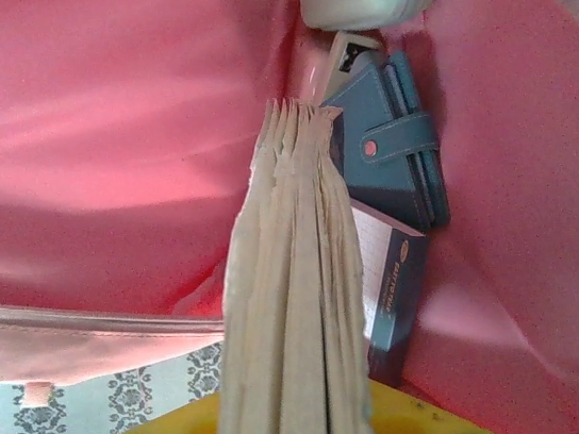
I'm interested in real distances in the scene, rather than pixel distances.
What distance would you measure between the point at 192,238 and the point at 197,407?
237 mm

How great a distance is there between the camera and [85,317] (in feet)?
0.708

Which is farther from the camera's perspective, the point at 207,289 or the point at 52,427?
the point at 52,427

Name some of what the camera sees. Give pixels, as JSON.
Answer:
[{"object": "blue snap wallet", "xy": [401, 150]}]

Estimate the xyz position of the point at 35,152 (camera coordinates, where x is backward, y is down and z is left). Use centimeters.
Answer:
(-23.1, -3.5, 13.7)

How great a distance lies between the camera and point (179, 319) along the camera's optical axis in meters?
0.253

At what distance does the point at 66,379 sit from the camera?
21.2cm

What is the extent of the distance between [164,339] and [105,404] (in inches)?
21.85

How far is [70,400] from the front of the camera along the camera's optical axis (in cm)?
66.4

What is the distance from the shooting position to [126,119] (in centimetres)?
25.6

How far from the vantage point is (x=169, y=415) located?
0.233 feet

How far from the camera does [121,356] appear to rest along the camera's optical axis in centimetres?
23.0

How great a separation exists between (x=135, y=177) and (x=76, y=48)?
79 millimetres

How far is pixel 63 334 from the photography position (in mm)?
207

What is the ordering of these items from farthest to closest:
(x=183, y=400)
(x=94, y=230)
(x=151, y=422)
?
(x=183, y=400)
(x=94, y=230)
(x=151, y=422)

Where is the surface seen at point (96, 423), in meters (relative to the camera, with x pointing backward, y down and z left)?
(-0.682, 0.341, 0.318)

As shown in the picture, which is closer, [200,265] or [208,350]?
[200,265]

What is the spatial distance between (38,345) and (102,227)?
0.291ft
